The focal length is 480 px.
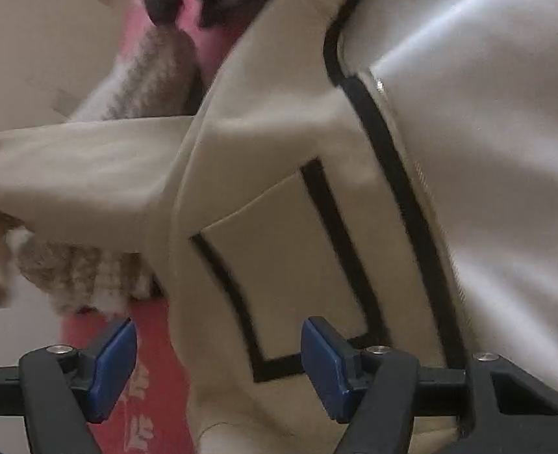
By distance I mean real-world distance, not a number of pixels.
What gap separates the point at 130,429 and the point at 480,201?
381 mm

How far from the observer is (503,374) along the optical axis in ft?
0.28

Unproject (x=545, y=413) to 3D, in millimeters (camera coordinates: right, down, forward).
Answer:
(49, 33, 74)

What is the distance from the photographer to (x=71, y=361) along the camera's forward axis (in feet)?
0.31

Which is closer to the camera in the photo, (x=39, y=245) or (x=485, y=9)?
(x=485, y=9)

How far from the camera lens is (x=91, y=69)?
1496 millimetres

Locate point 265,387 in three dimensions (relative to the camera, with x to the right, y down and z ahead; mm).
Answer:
(-8, 112, 329)

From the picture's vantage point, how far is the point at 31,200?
358 mm

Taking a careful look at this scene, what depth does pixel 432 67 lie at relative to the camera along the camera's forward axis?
31.1cm

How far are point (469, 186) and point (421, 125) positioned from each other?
0.06 m

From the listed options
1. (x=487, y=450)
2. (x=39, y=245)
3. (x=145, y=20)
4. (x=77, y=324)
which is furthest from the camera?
(x=145, y=20)

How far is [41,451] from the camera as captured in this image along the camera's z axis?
0.193 feet

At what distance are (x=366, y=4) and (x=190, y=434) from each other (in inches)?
15.60

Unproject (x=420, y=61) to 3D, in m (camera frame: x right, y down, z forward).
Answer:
(0.101, -0.114, 0.319)

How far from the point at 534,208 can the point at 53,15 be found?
1613 mm

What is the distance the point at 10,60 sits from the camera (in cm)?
127.8

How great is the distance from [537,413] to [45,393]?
89 mm

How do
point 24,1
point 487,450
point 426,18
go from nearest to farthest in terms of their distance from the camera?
point 487,450
point 426,18
point 24,1

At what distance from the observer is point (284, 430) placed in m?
0.32

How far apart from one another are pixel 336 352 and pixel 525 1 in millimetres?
283

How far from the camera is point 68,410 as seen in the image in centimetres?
7.1

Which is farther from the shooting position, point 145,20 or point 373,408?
point 145,20

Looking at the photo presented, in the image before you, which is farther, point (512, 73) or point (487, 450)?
point (512, 73)
